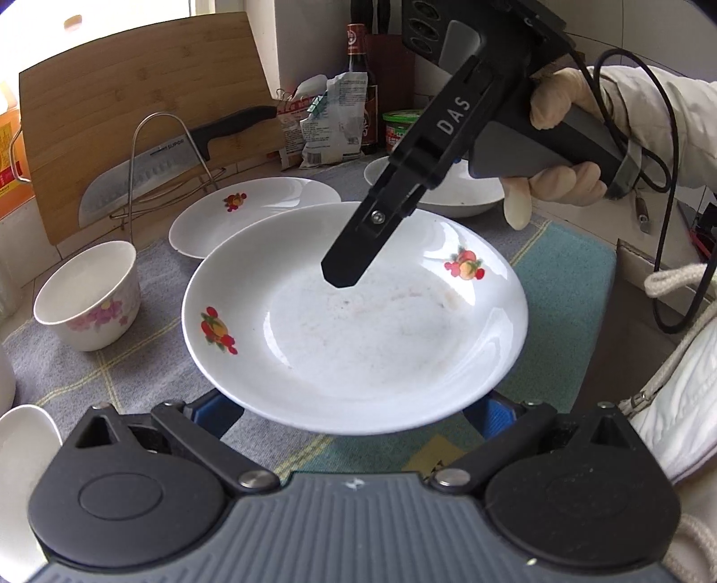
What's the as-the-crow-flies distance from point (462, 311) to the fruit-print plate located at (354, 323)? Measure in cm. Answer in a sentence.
The fruit-print plate located at (354, 323) lies at a distance from point (462, 311) of about 5.9 centimetres.

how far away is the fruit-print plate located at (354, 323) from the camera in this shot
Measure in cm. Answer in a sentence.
The distance between the lens and the fruit-print plate located at (354, 323) is 18.0 centimetres.

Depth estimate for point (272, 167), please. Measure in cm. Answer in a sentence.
The estimated depth of point (272, 167) from the camera is 52.0 centimetres.

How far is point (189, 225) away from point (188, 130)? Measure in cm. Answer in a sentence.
Between point (189, 225) and point (188, 130), the distance is 13.1 centimetres.

